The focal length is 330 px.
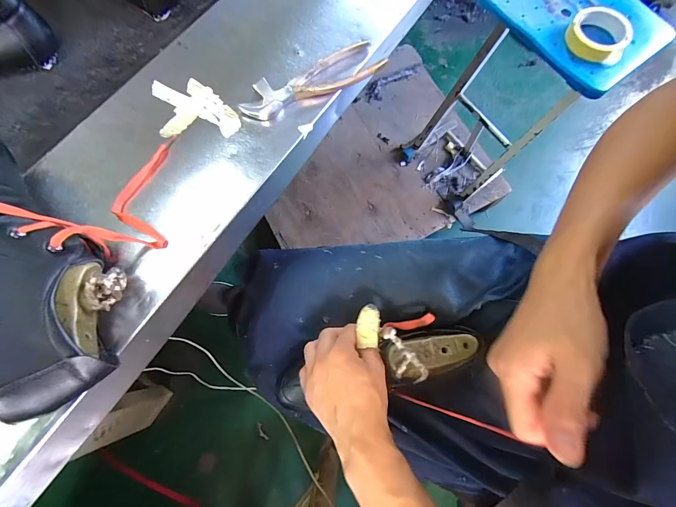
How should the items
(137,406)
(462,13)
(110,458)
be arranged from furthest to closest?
(462,13), (110,458), (137,406)

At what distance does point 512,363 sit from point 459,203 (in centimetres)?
84.8

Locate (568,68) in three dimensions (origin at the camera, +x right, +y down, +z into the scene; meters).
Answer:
(0.397, -0.319, 0.558)

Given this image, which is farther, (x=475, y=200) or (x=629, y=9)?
(x=475, y=200)

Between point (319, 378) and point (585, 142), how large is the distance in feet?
4.777

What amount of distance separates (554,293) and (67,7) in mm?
725

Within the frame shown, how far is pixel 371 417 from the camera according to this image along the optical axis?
1.061 ft

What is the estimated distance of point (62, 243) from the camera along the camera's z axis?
29.3cm

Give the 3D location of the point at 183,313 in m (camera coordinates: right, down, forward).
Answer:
(-0.176, 0.069, 0.373)

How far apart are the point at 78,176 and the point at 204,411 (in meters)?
0.803

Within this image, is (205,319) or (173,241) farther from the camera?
(205,319)

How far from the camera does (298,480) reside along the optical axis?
0.913 metres

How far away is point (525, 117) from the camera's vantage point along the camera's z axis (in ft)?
4.242

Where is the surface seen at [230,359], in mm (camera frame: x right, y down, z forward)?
(-334, 330, 1014)

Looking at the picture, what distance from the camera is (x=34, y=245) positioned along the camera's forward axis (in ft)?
0.940

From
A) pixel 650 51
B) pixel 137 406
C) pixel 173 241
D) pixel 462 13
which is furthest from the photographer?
pixel 462 13

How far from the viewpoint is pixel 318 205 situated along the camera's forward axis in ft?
3.324

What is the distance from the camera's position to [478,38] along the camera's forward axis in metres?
1.402

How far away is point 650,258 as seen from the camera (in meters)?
0.316

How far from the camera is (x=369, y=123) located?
1.093 m

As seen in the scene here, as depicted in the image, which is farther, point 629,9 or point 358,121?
point 358,121

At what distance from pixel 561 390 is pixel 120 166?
477 mm

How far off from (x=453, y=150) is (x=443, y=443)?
0.931 metres
